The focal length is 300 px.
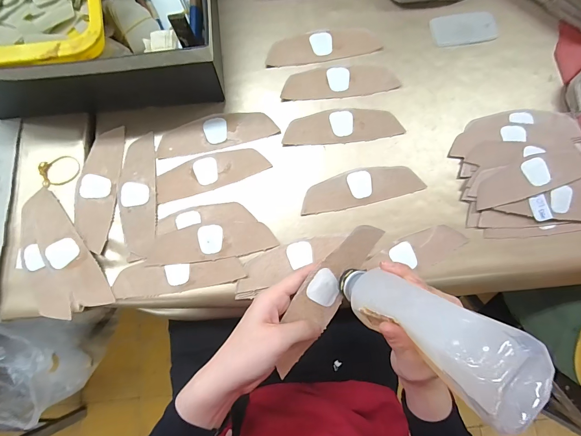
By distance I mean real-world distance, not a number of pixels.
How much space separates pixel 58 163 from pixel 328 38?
435mm

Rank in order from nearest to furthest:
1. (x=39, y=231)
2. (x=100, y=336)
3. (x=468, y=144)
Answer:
(x=39, y=231), (x=468, y=144), (x=100, y=336)

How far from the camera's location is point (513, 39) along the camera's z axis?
0.46 m

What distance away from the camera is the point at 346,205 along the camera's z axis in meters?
0.42

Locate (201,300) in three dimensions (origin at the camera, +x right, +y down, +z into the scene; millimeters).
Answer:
(-121, 112, 407)

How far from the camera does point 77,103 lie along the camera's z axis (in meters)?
0.42

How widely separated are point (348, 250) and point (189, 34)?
334mm

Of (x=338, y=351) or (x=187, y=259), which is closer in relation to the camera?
(x=187, y=259)

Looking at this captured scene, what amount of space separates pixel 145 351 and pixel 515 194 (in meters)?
1.15

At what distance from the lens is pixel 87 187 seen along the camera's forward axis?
1.359 feet

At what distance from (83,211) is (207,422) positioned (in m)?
0.32

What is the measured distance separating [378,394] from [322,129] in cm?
39.7

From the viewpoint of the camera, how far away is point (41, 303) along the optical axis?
1.273ft

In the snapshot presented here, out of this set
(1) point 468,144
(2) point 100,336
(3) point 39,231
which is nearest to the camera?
(3) point 39,231

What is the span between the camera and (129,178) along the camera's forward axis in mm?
419

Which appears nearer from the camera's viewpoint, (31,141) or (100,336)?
(31,141)

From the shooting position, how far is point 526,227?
41.7 cm

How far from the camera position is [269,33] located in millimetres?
458

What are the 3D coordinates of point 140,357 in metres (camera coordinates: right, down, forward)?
(-0.522, 0.484, 1.036)

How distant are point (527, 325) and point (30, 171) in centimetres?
90.5

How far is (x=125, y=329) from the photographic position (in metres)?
1.02

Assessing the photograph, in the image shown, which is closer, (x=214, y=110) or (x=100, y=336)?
(x=214, y=110)

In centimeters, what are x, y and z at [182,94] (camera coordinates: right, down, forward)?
(-15.8, -18.2, 43.7)
